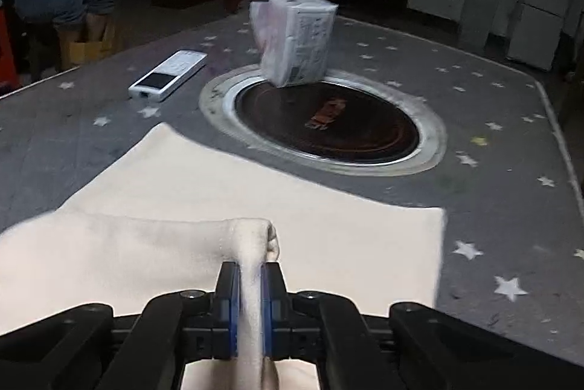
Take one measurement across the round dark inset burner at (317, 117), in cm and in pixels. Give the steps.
True size ≈ 23.6 cm
Opposite edges: (236, 97), (419, 143)
Size in the image = √((419 − 236)² + (143 − 97)²) = 189 px
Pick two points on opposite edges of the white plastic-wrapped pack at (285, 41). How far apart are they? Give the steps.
True size ≈ 10.1 cm
Opposite edges: (257, 42), (329, 40)
Size in the image = √((329 − 257)² + (42 − 40)²) = 72 px
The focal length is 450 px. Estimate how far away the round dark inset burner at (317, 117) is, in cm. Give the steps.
Distance from the camera = focal length × true size / size in the image = 450 × 23.6 / 189 = 56.2 cm
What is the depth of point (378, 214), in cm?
36.0
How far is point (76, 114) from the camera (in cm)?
48.1
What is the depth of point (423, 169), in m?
0.46
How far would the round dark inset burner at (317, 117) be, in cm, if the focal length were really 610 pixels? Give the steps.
Distance from the camera = focal length × true size / size in the image = 610 × 23.6 / 189 = 76.2 cm
